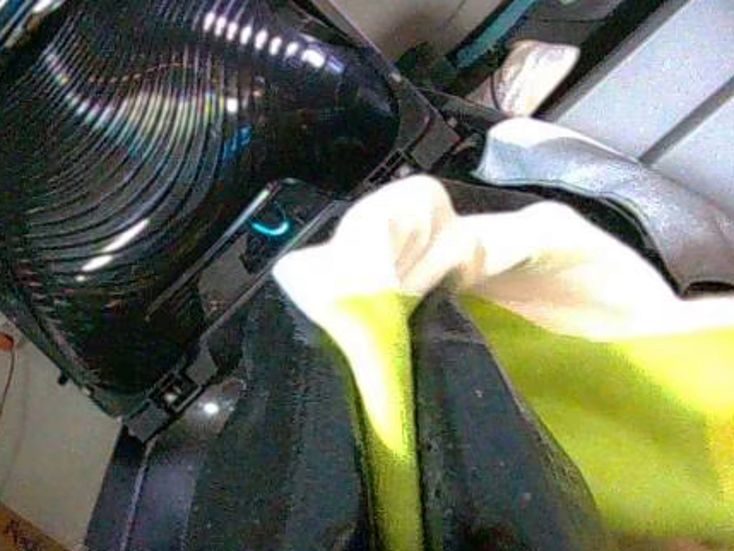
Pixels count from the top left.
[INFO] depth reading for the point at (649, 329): 0.108 metres
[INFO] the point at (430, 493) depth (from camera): 0.064 metres
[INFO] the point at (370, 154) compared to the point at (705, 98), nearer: The point at (370, 154)
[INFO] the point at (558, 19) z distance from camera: 1.230 metres
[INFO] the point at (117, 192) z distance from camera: 0.673 metres
